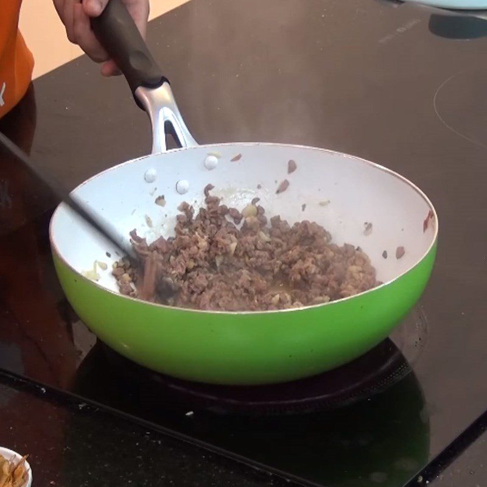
The spot at (213, 391) or the stainless steel handle base seen at (164, 116): which one is nearer the camera?
The spot at (213, 391)
Quick one: depth of the white ceramic interior seen at (249, 182)?
About 100.8 centimetres
Which lies at a shorter distance from the camera: the spot at (186, 296) or the spot at (259, 346)?
The spot at (259, 346)
How far is the ground meat seen at (242, 263) away from the spot at (165, 386)?
About 13.7 centimetres
Does the gap between the lens and the ground meat seen at (242, 263) exceed 40 centimetres? Yes or no?
Yes
distance from the stainless steel handle base seen at (164, 116) to the white ceramic interior seen at (249, 182)?
About 8.4 centimetres
So how far away from us is the spot at (165, 386) in this picture?
About 84.9 centimetres
